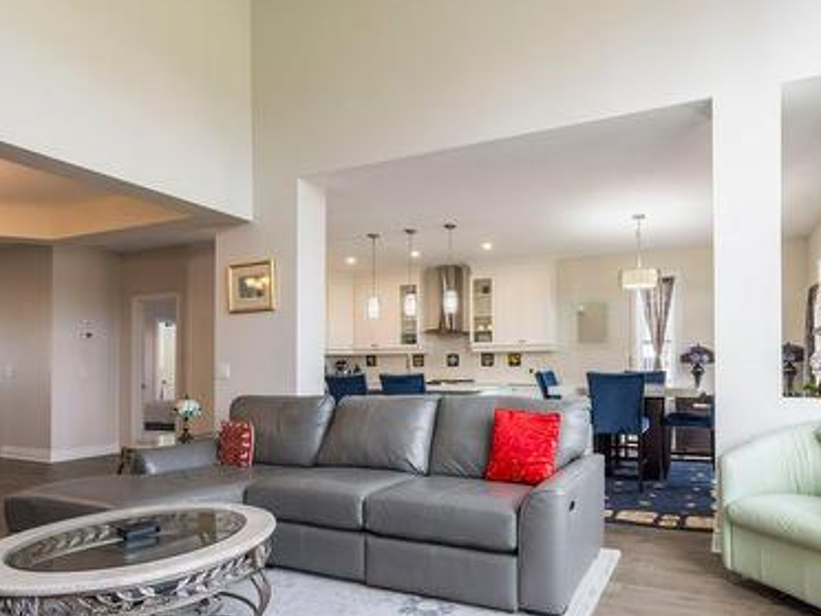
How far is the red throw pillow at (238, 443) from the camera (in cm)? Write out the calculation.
Opposite edges: (235, 420), (235, 467)
Real size ≈ 30.8 cm
Size in pixels = 467 − 420 = 47 px
Focal length ≈ 590 px
Depth = focal length × real size / size in pixels = 590 × 30.8 / 47 = 386.6 cm
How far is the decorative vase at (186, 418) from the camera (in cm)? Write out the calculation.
Opposite edges: (187, 396), (190, 440)
Real size ≈ 31.2 cm
Size in pixels = √((190 − 187)² + (440 − 396)²) = 44 px
Depth = focal length × real size / size in pixels = 590 × 31.2 / 44 = 418.4 cm
